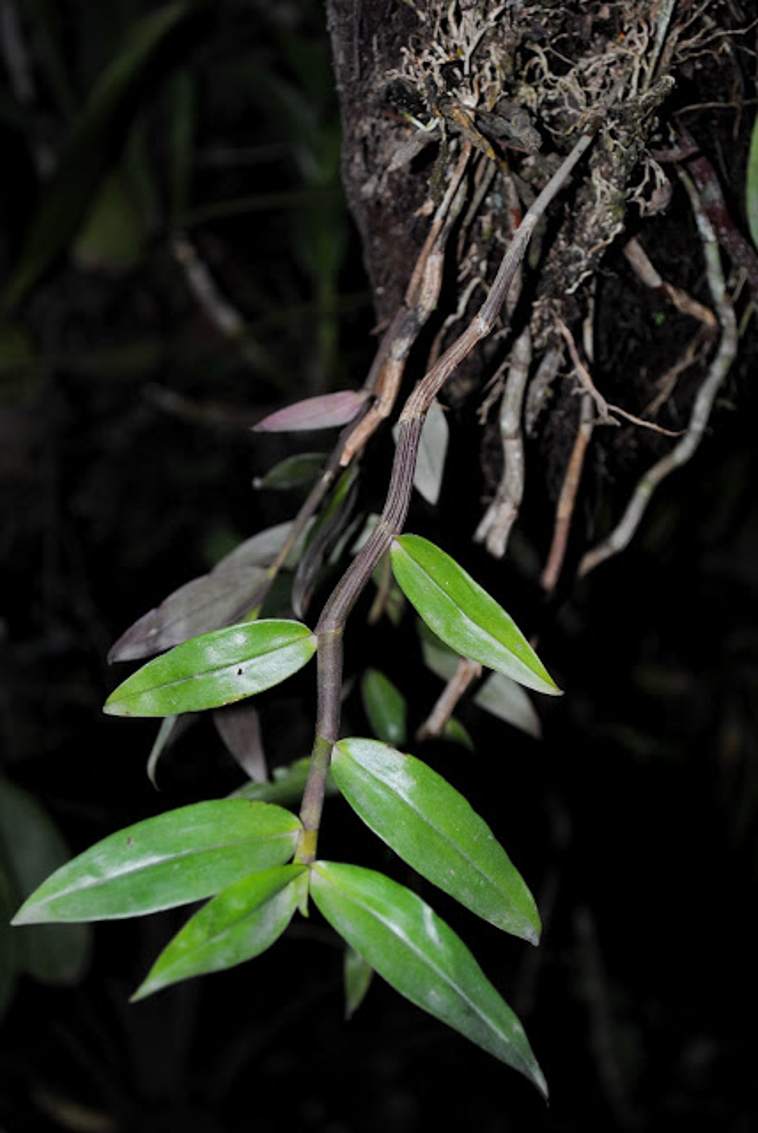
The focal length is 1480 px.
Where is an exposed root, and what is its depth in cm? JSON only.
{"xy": [700, 399], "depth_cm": 31.3}
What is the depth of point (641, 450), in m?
0.32
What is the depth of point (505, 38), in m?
0.26
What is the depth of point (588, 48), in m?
0.27
